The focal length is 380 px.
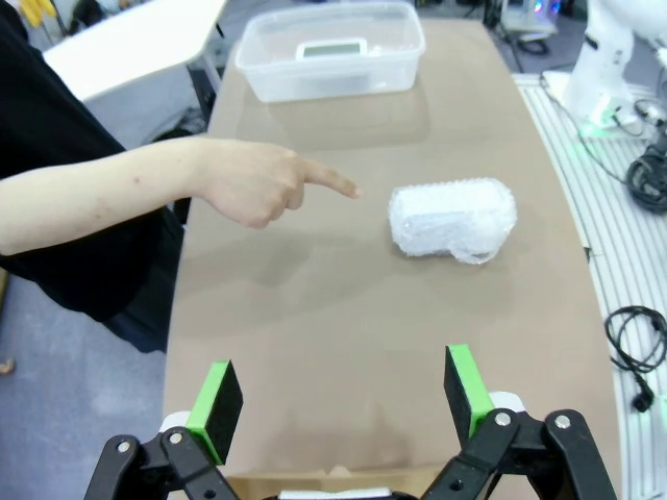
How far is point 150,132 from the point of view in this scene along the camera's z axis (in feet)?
6.76

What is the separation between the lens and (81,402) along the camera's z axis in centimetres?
141.7

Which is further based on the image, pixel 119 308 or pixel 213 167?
pixel 119 308

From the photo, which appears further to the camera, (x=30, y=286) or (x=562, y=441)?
(x=30, y=286)

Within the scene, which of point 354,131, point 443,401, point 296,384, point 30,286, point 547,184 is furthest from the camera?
point 30,286

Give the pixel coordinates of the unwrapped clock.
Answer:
(330, 49)

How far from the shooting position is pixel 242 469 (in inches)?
15.79

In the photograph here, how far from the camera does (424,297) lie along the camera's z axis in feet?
1.55

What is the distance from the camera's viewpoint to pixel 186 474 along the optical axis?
3.05 inches

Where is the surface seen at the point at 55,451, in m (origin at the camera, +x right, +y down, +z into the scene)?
(-1.387, 0.964, 1.312)

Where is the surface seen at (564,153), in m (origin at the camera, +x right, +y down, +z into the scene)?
(0.502, -0.227, 0.711)

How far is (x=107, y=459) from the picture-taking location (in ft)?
0.25

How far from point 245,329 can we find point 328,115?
1.289ft

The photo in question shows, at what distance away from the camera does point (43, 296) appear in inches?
67.11

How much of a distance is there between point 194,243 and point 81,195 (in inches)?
10.28

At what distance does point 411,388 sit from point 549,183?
15.02 inches

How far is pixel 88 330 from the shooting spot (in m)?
1.58

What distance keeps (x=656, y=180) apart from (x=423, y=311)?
2.211 feet
